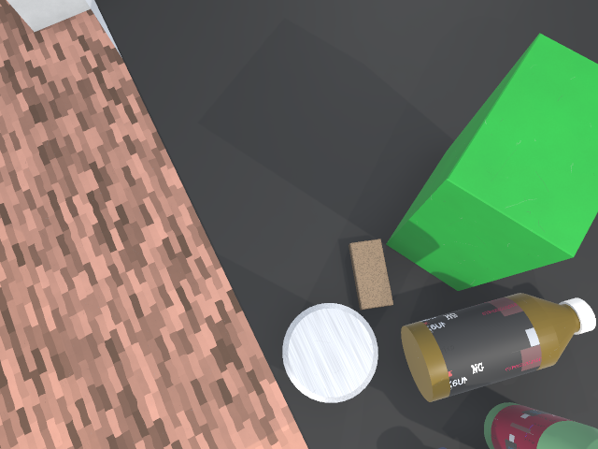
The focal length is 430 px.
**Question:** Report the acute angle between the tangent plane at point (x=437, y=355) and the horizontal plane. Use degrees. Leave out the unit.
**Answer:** 8

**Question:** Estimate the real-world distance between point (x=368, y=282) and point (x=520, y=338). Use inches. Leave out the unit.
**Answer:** 5.3

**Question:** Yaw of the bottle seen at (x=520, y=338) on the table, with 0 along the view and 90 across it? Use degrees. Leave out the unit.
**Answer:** 75

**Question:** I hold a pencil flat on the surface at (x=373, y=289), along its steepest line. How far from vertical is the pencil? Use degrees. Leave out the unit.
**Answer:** 90

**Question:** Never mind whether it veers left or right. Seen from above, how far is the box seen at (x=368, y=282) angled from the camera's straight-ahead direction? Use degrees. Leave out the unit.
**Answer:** 8

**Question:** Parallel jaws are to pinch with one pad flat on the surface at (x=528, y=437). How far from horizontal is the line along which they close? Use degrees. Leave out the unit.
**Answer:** 0

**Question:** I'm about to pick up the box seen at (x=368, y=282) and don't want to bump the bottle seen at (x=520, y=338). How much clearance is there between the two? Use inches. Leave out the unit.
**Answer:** 1.0

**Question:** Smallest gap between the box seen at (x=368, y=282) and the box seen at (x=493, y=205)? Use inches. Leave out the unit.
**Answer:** 0.3

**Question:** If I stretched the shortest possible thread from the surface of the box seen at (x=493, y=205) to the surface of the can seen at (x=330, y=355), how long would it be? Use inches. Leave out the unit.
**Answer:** 3.4

